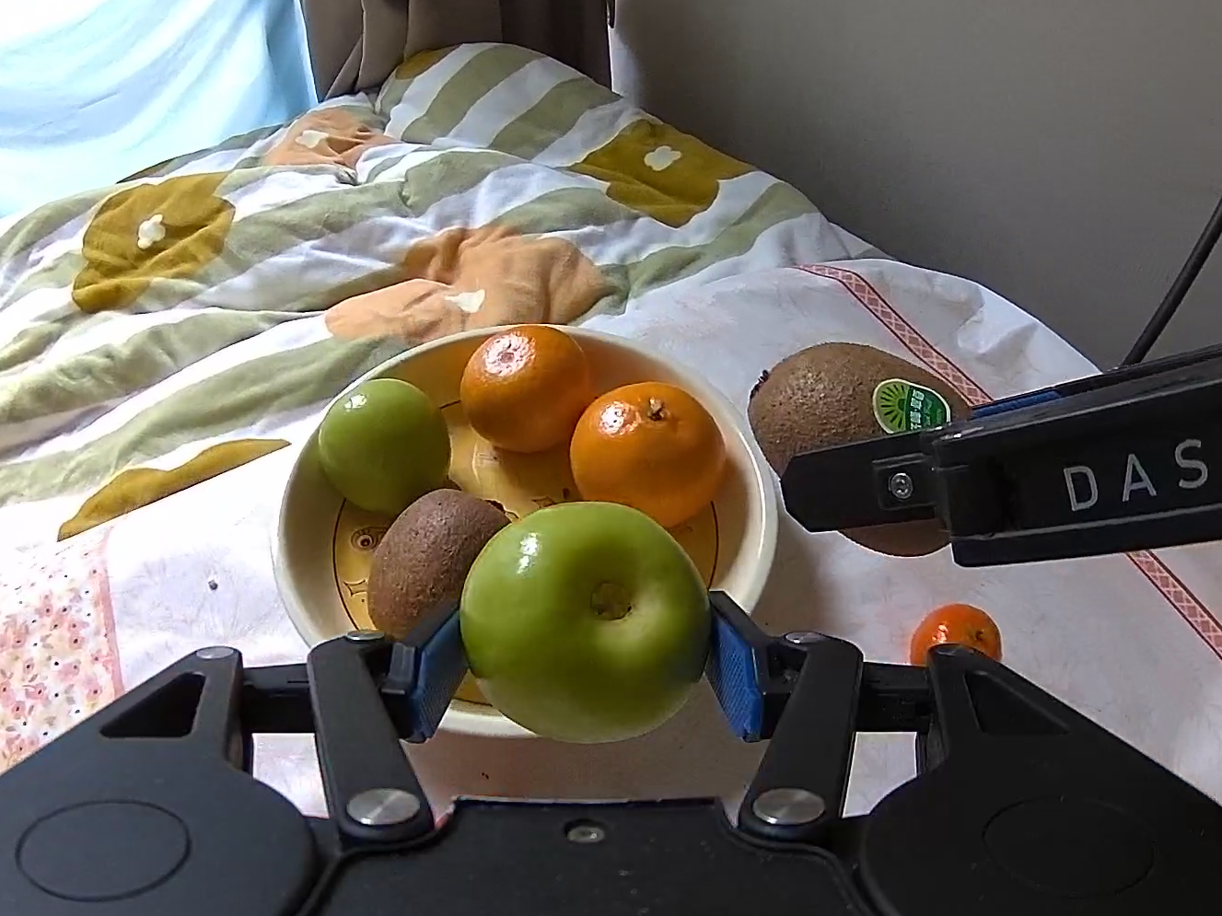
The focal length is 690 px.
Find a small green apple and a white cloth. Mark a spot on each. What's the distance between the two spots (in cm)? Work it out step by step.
Small green apple: pixel (383, 444), depth ≈ 26.3 cm
White cloth: pixel (1058, 626), depth ≈ 25.4 cm
Difference across the image ≈ 30.8 cm
Depth difference = 26.3 - 25.4 = 0.9 cm
Straight-line distance = √(difference across the image² + depth difference²) = √(30.8² + 0.9²) = 30.8 cm
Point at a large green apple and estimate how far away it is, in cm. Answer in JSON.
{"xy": [586, 621], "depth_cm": 11.8}
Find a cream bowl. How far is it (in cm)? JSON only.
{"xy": [751, 497], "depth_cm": 26.8}
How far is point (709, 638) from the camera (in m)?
0.126
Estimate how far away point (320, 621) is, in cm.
22.9
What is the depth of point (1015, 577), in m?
0.273
